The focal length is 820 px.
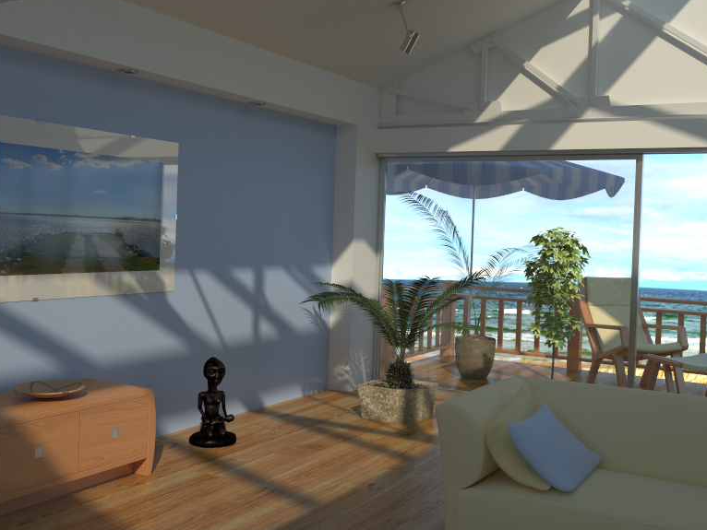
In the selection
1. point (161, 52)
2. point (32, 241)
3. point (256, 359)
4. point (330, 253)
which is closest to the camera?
point (32, 241)

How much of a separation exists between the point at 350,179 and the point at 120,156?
235 cm

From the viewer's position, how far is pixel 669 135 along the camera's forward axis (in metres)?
5.72

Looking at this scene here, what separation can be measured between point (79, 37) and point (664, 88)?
13.1ft

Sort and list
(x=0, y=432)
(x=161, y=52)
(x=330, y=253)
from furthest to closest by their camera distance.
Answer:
(x=330, y=253), (x=161, y=52), (x=0, y=432)

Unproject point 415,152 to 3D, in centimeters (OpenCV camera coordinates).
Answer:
(52, -94, 677)

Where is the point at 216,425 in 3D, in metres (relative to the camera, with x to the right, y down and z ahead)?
(-0.84, 0.99, 5.10)

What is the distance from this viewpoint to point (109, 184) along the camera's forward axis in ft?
15.5

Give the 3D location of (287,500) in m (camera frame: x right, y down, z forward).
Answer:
(-0.32, 1.15, 4.05)

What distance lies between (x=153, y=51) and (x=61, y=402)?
6.66 feet

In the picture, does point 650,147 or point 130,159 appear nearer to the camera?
point 130,159

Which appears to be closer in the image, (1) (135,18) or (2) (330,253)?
(1) (135,18)

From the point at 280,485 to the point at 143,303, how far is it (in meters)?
1.47

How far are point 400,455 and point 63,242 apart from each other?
89.7 inches

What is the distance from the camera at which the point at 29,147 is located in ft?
14.0

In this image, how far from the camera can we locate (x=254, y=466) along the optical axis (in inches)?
181

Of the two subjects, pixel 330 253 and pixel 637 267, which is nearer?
pixel 637 267

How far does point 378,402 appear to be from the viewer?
5761mm

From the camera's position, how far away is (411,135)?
6761 mm

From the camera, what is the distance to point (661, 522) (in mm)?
2899

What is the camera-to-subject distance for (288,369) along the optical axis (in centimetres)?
637

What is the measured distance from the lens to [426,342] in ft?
22.5

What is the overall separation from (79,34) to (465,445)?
284cm
